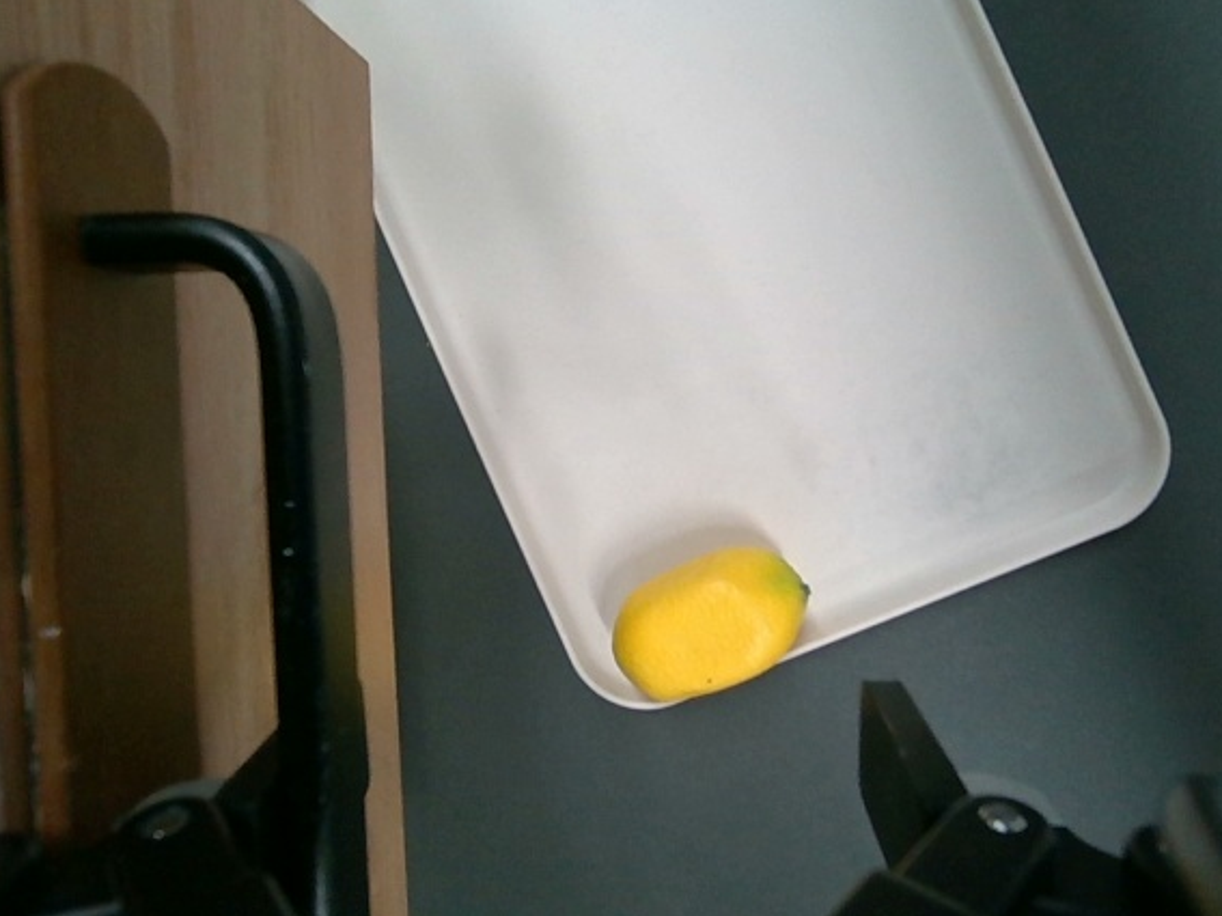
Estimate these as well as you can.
To fit around the yellow lemon at pixel 710,623, the fingers should spread 0.052 m.
The yellow lemon at pixel 710,623 and the black handle at pixel 283,516 differ in depth, and the closer of them is the black handle.
The estimated length of the yellow lemon at pixel 710,623 is 0.081 m.
